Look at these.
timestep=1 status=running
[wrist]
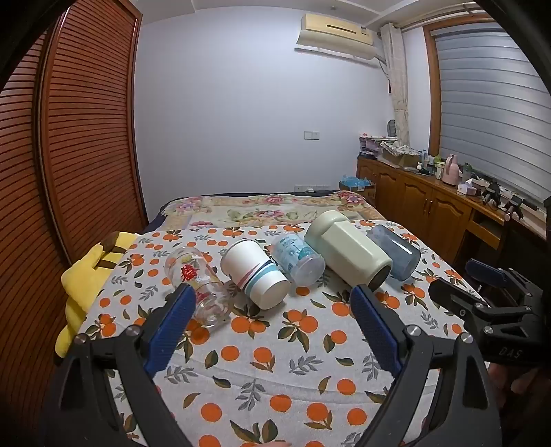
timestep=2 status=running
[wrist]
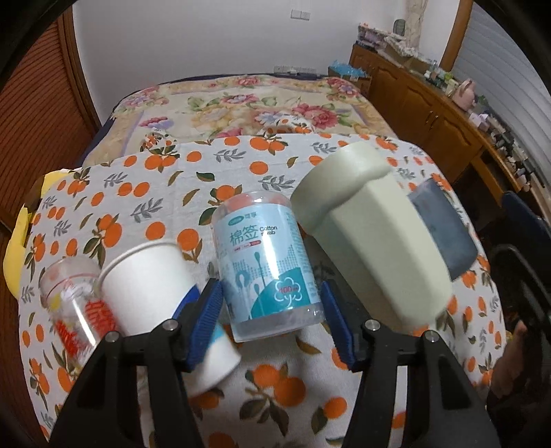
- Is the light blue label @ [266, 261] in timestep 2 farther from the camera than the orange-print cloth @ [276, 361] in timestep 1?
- no
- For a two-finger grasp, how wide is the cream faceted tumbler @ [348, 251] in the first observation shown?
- about 74 mm
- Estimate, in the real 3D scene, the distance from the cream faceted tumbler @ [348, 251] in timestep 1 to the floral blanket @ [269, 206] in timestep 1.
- about 1076 mm
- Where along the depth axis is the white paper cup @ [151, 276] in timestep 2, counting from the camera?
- about 98 mm
